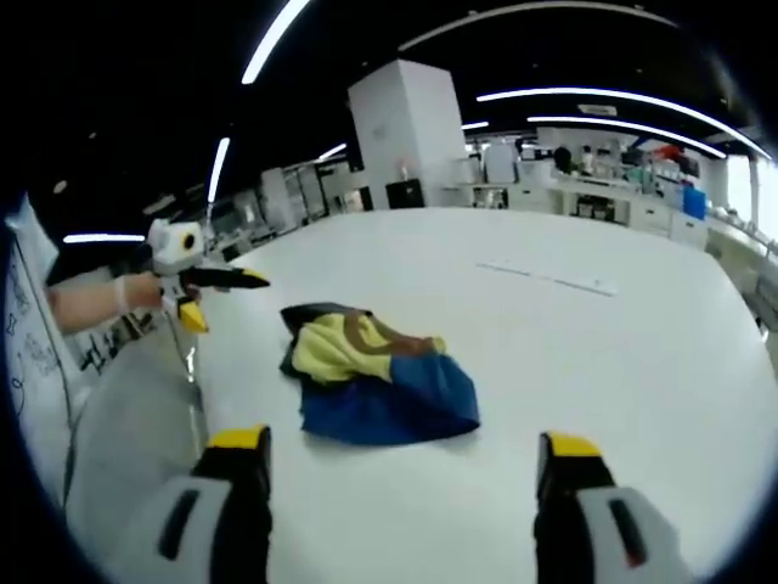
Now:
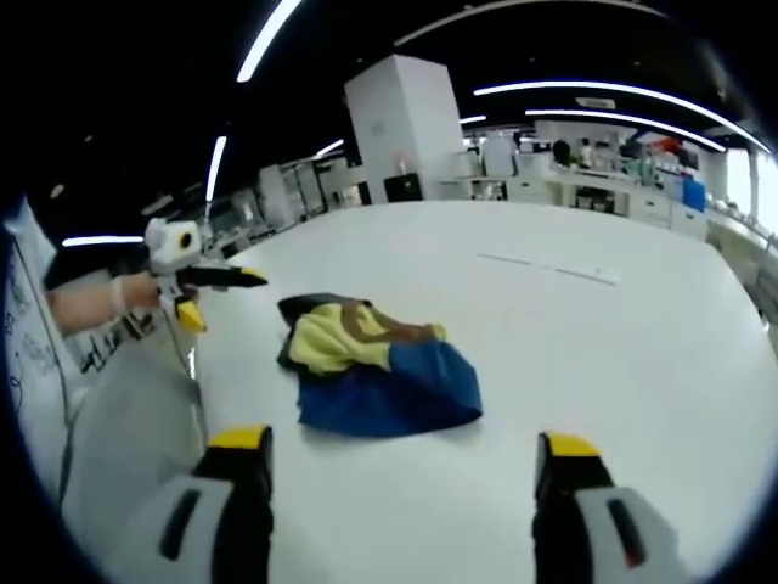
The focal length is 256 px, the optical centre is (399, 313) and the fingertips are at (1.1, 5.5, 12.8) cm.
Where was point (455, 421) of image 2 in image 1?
[453, 431]
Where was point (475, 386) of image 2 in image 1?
[474, 398]
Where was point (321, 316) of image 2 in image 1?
[324, 327]
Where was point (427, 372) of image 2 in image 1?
[427, 386]
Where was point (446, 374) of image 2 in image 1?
[446, 388]
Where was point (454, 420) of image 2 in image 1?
[452, 430]
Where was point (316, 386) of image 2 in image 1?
[319, 395]
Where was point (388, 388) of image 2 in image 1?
[389, 400]
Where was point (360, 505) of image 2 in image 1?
[360, 510]
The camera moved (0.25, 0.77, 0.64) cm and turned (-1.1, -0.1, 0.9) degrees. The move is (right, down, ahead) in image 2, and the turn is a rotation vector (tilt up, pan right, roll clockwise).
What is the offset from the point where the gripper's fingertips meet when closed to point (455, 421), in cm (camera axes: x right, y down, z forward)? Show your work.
In image 1: (453, 431)
Lens distortion: small
With the camera's turn undone = (453, 431) rotated by (1.1, 0.1, -0.9) degrees = (455, 424)
Parallax in y = 424 − 421 = 3 px, too small to triangulate
Estimated depth ≈ 20.4 cm
Right of the camera ≈ 4.8 cm
Down from the camera ≈ 9.3 cm
From the fingertips = (right, down, depth) − fingertips = (4.8, 9.3, 20.4) − (1.1, 5.5, 12.8) = (3.7, 3.8, 7.6) cm
If I closed now, would that point be between the fingertips? no
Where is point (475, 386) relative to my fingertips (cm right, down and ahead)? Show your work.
In image 1: (474, 398)
Lens distortion: small
With the camera's turn undone = (474, 398) rotated by (1.1, 0.1, -0.9) degrees = (475, 391)
Parallax in y = 391 − 386 = 5 px, too small to triangulate
Estimated depth ≈ 20.1 cm
Right of the camera ≈ 6.3 cm
Down from the camera ≈ 6.0 cm
From the fingertips = (right, down, depth) − fingertips = (6.3, 6.0, 20.1) − (1.1, 5.5, 12.8) = (5.2, 0.5, 7.3) cm
If I closed now, would that point be between the fingertips? no
